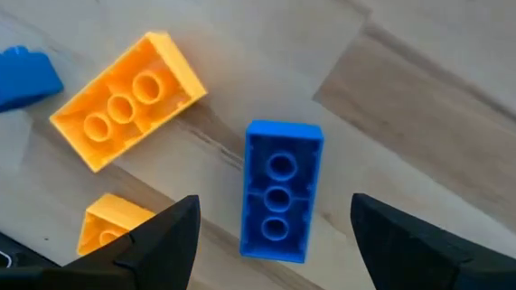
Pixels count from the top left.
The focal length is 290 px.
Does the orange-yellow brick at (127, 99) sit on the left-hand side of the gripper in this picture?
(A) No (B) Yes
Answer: (B) Yes
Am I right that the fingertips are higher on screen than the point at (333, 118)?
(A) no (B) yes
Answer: (A) no
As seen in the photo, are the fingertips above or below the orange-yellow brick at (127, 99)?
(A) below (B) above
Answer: (A) below
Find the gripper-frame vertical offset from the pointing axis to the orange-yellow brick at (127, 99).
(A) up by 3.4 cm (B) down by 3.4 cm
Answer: (A) up by 3.4 cm
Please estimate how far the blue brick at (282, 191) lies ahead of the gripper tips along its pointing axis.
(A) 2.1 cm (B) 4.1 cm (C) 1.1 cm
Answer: (A) 2.1 cm
